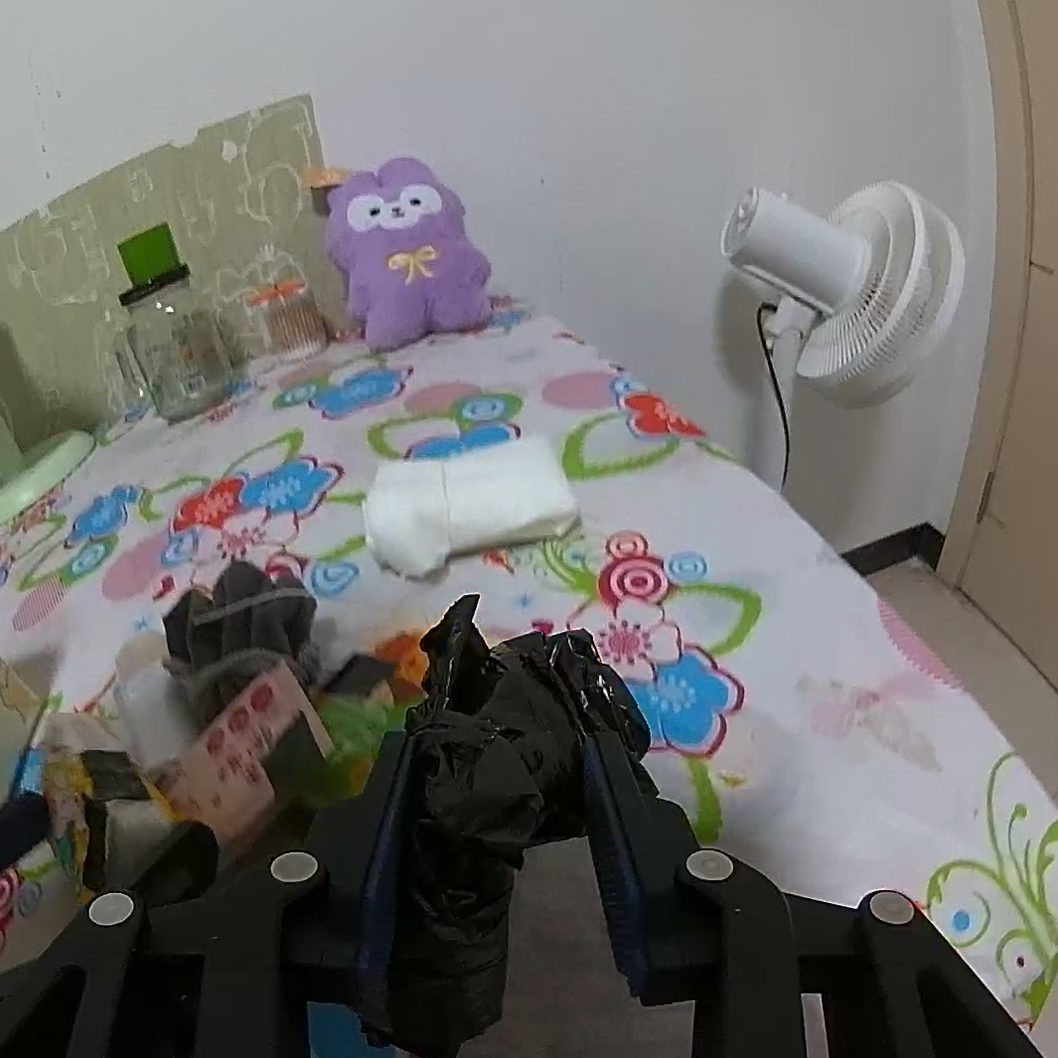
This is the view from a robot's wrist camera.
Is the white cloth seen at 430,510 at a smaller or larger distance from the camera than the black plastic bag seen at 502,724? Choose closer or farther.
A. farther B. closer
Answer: A
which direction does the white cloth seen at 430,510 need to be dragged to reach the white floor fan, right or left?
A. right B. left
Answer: A
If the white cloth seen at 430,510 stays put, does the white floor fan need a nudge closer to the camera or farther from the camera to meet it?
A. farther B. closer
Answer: B
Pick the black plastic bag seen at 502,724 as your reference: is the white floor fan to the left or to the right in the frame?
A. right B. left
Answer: A
